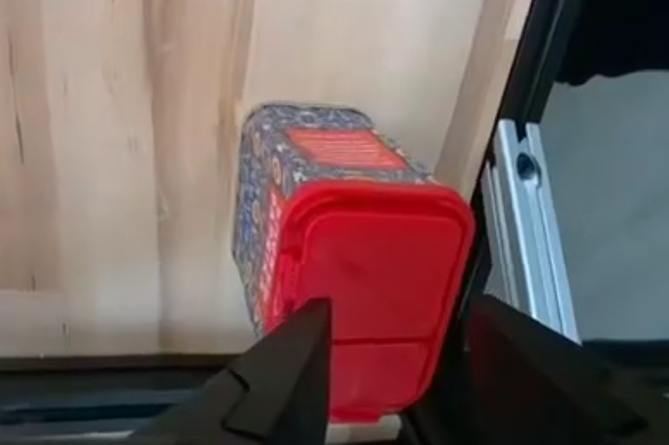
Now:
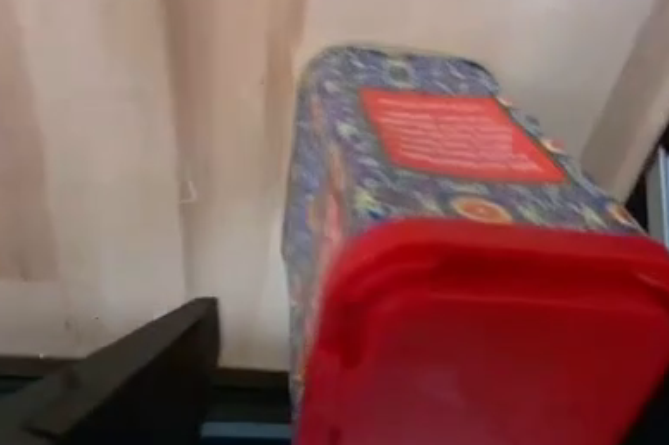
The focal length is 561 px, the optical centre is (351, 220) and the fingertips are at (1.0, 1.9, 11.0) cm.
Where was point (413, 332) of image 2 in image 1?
[329, 236]
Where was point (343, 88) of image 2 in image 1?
[275, 128]
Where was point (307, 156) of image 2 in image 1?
[250, 176]
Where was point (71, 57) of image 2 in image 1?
[83, 118]
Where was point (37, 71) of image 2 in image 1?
[58, 129]
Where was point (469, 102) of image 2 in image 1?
[354, 133]
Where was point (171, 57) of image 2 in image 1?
[153, 116]
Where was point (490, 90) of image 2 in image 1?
[367, 126]
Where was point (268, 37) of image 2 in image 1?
[219, 102]
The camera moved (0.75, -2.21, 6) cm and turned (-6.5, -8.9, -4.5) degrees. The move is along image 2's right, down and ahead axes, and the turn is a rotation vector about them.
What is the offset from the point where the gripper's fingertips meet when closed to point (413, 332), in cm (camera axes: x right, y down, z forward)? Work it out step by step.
Match in image 1: (329, 236)
Lens distortion: small
Corrected for the turn = (329, 236) rotated by (6.5, 8.9, 4.5) degrees = (418, 174)
Shift in y = 174 - 332 = -158 px
Pixels from centre = 174 - 220 = -46 px
Depth = (focal length * move down - pixels from centre * move ahead) / shift = (561 * (-2.21) - (-46) * 6) / (-158) = (-1239.81 - (-276)) / (-158) = -963.81 / (-158) = 6.1 cm
Right of the camera = (x - centre x) * depth / focal length = (413 - 351) * 6.1 / 561 = 0.7 cm
Down from the camera = (y - centre y) * depth / focal length = (332 - 220) * 6.1 / 561 = 1.2 cm
From the fingertips = (right, down, depth) - fingertips = (0.7, 1.2, 6.1) - (1.0, 1.9, 11.0) = (-0.3, -0.7, -4.9) cm
Is that point where the fingertips would close? no
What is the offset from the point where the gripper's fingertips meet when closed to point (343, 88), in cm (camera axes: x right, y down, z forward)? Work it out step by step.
Match in image 1: (275, 128)
Lens distortion: small
Corrected for the turn = (275, 128) rotated by (6.5, 8.9, 4.5) degrees = (372, 60)
Shift in x = 372 - 343 = 29 px
Pixels from centre = 372 - 351 = 21 px
Depth = (focal length * move right - pixels from centre * move ahead) / shift = (561 * 0.75 - 21 * 6) / 29 = (420.75 - 126) / 29 = 294.75 / 29 = 10.2 cm
Right of the camera = (x - centre x) * depth / focal length = (343 - 351) * 10.2 / 561 = -0.1 cm
Down from the camera = (y - centre y) * depth / focal length = (88 - 220) * 10.2 / 561 = -2.4 cm
From the fingertips = (right, down, depth) - fingertips = (-0.1, -2.4, 10.2) - (1.0, 1.9, 11.0) = (-1.1, -4.3, -0.8) cm
Is that point where the fingertips would close? no
